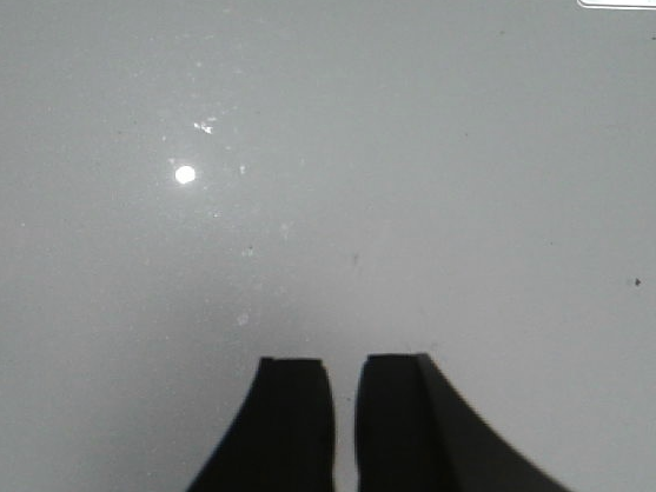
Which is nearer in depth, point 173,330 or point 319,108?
point 173,330
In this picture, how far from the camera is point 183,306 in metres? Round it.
0.31m
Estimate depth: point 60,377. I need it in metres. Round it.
0.29m
